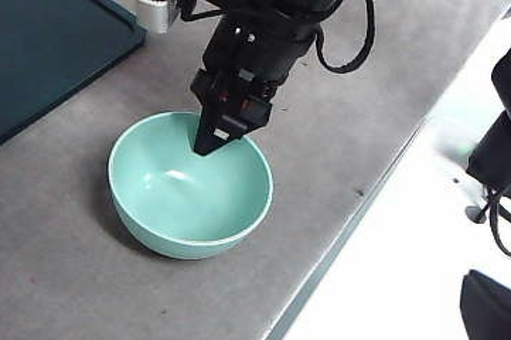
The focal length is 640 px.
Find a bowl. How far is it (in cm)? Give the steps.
Pixel: (184, 203)
Edges: (112, 152), (258, 221)
Size in the image = √((258 − 112)² + (221 − 152)²) = 161 px
Physical size ≈ 12.2 cm
Depth = focal length × physical size / size in the image = 640 × 12.2 / 161 = 48.5 cm
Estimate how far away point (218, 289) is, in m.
0.472
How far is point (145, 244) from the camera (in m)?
0.465
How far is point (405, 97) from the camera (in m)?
0.664
